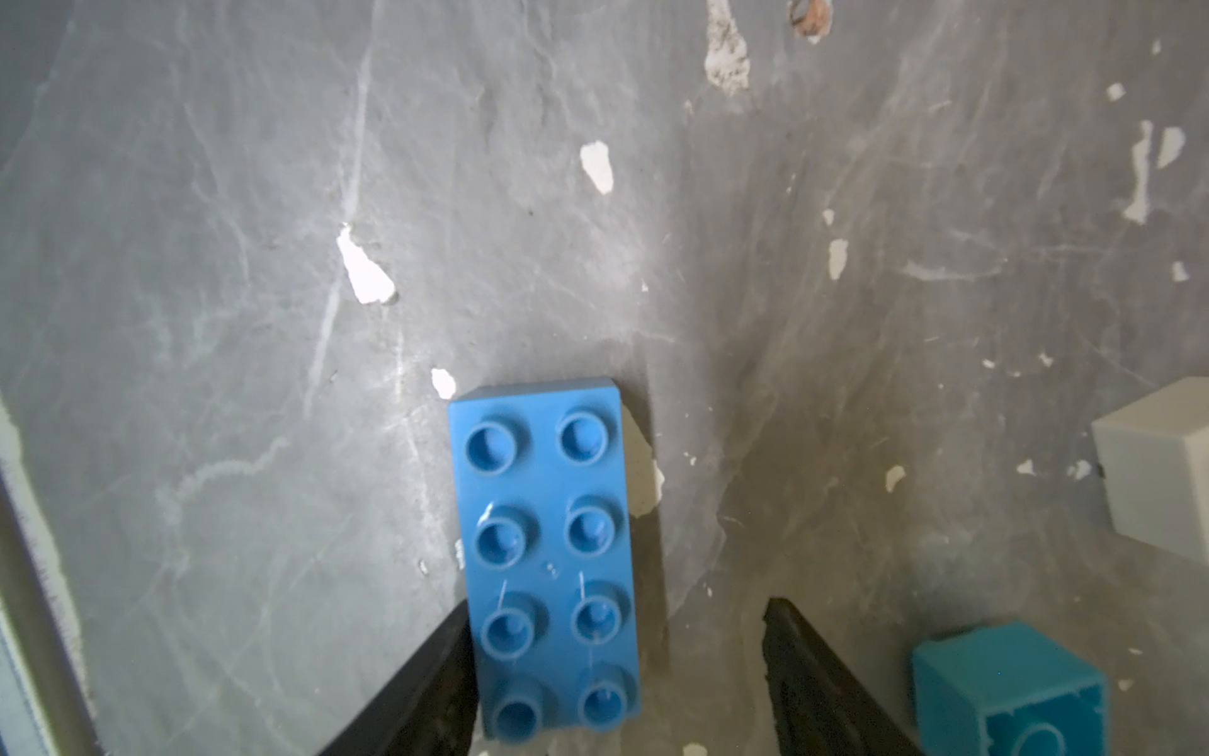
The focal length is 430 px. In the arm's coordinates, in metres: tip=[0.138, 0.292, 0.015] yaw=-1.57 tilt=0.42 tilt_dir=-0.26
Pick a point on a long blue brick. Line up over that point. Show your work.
Long blue brick: pixel (546, 555)
Going straight down, the gripper lands at: (620, 622)
Gap right in the picture ~ -0.016 m
Gap up in the picture ~ 0.020 m
Picture right, in the arm's axes = (cos(yaw), sin(yaw)) = (cos(-1.57), sin(-1.57)) = (0.001, -1.000)
Picture up, in the arm's axes = (-sin(yaw), cos(yaw)) = (1.000, 0.001)
Move = gap right * picture right + gap up * picture up = -0.016 * (0.001, -1.000) + 0.020 * (1.000, 0.001) = (0.020, 0.016) m
New position = tip + move = (0.138, 0.292) + (0.020, 0.016) = (0.158, 0.308) m
Length of the move = sqrt(0.020**2 + 0.016**2) = 0.026 m
Lined up to begin with (within 0.02 m)? 0.026 >= 0.02, so no
